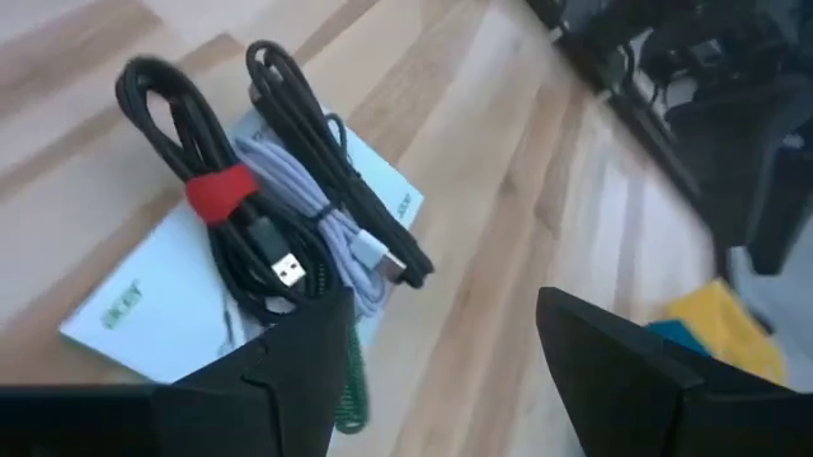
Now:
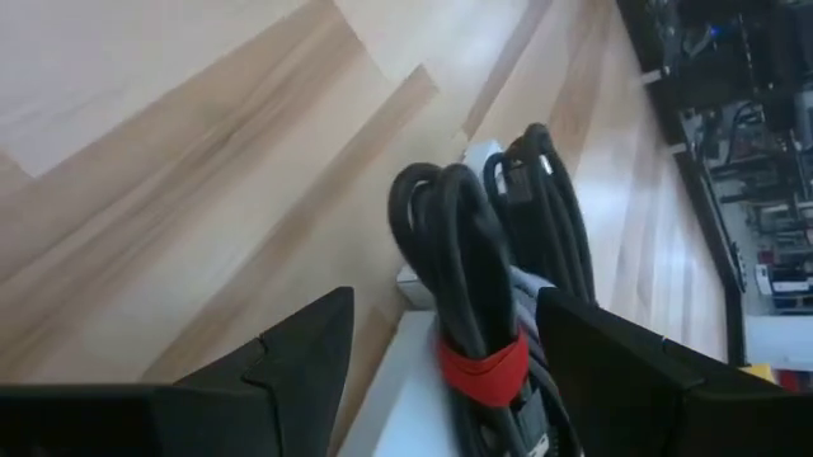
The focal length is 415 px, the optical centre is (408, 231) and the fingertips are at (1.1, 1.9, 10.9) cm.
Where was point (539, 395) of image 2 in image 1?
[269, 222]
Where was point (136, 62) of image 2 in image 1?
out of view
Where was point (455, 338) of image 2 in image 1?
[178, 173]
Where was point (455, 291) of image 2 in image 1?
[151, 127]
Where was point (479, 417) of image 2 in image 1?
[218, 237]
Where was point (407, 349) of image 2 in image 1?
[179, 207]
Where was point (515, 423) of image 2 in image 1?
[240, 236]
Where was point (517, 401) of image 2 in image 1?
[242, 221]
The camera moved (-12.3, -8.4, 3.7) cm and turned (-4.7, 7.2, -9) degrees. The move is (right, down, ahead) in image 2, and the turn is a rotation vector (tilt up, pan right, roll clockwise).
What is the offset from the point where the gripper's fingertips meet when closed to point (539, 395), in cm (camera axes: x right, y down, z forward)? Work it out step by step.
Same point in image 1: (269, 222)
Lens distortion: small
Corrected for the turn = (269, 222) rotated by (4.7, -7.2, 9) degrees = (213, 159)
Parallax in x = 213 - 539 = -326 px
Pixels from centre = 213 - 408 = -195 px
Depth = (focal length · move right - pixels from centre · move ahead) / parallax = (415 · (-12.3) - (-195) · 3.7) / (-326) = (-5104.5 - (-721.5)) / (-326) = -4383 / (-326) = 13.4 cm
Right of the camera = (x - centre x) · depth / focal length = (539 - 408) · 13.4 / 415 = 4.2 cm
Down from the camera = (y - centre y) · depth / focal length = (395 - 231) · 13.4 / 415 = 5.3 cm
Offset = (right, down, depth) - fingertips = (4.2, 5.3, 13.4) - (1.1, 1.9, 10.9) = (3.1, 3.4, 2.5) cm
Is that point where the fingertips would close? no
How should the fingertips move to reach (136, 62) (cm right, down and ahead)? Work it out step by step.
Same point in image 1: out of view, so can't triangulate
Depth by eye ≈ 10.0 cm
Right of the camera = (x - centre x) · depth / focal length = (136 - 408) · 10.0 / 415 = -6.6 cm
Down from the camera = (y - centre y) · depth / focal length = (62 - 231) · 10.0 / 415 = -4.1 cm
Offset = (right, down, depth) - fingertips = (-6.6, -4.1, 10.0) - (1.1, 1.9, 10.9) = (-7.7, -6.0, -0.9) cm
Is that point where the fingertips would close? no
